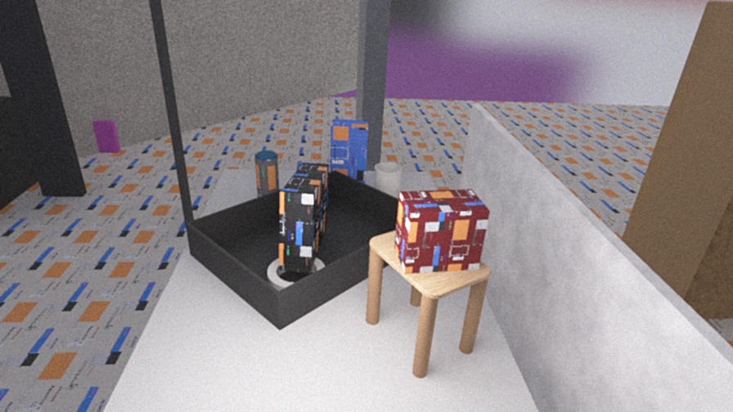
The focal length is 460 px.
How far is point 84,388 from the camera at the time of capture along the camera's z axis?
1.705 metres

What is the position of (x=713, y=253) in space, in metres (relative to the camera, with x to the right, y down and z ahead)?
(1.533, 0.211, 2.026)

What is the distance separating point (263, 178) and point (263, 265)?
0.827 ft

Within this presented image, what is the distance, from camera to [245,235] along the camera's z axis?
1.002m

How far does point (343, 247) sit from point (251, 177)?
43.1cm

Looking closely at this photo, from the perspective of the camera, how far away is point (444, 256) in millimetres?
638

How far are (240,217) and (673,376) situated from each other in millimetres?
794

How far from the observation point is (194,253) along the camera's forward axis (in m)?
0.916

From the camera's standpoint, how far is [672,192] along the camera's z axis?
5.497 feet

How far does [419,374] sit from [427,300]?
139 millimetres

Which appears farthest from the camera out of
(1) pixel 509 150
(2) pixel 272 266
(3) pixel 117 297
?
(3) pixel 117 297

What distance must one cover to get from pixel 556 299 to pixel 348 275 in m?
0.372

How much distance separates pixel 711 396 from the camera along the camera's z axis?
48.2cm

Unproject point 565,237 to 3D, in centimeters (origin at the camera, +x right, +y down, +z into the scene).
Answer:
(33.8, 5.3, 77.9)

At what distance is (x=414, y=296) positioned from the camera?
81.6cm

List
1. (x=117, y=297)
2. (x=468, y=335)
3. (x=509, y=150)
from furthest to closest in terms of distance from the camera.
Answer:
(x=117, y=297) → (x=509, y=150) → (x=468, y=335)

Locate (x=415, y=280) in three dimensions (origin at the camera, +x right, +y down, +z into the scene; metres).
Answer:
(0.068, 0.103, 0.630)

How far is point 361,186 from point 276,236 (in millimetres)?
238

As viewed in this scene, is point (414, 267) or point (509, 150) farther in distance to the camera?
point (509, 150)

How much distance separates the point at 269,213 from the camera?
3.423 ft

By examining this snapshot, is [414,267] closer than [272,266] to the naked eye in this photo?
Yes

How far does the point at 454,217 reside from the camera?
61.1 cm

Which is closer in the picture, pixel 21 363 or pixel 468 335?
pixel 468 335
